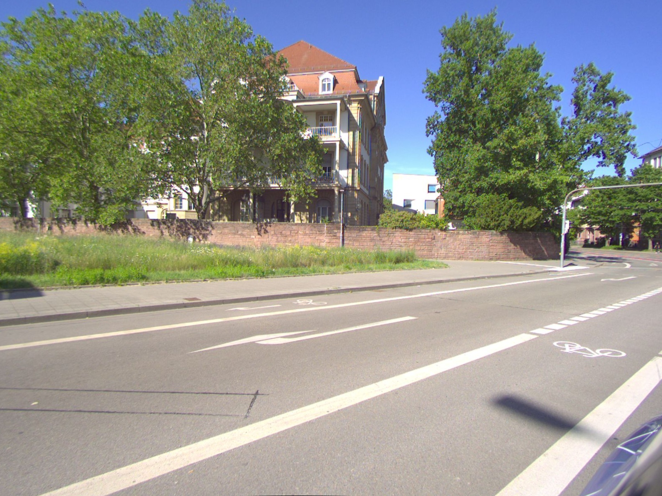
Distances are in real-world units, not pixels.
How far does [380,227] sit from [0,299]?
2459 cm

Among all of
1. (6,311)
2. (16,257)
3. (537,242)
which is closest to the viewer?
(6,311)

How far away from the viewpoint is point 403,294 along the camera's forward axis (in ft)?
39.9

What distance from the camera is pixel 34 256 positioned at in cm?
1105

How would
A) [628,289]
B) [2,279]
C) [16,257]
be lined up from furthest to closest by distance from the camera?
[628,289], [16,257], [2,279]

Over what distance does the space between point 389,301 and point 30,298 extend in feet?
27.2

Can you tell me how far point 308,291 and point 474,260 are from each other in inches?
806

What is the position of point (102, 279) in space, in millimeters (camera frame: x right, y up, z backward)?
(-6128, -802, -10593)

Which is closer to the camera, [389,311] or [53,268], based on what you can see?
[389,311]

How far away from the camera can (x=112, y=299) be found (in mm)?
8845

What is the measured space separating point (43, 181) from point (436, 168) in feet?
119

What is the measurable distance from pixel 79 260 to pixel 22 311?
4881 millimetres

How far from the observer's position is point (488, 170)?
35176 mm

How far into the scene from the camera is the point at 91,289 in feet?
32.7

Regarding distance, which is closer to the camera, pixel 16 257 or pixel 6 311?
pixel 6 311

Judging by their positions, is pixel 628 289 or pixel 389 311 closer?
pixel 389 311

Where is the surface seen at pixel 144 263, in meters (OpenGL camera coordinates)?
(-5.74, -0.47, -12.23)

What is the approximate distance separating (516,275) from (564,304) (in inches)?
384

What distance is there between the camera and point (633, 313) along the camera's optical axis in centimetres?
980

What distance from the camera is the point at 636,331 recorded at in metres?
7.64

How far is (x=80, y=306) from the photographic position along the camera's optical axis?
797cm

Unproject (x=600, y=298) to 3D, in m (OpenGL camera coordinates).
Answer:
(7.67, -1.39, -12.38)

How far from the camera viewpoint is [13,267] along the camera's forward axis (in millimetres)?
10512
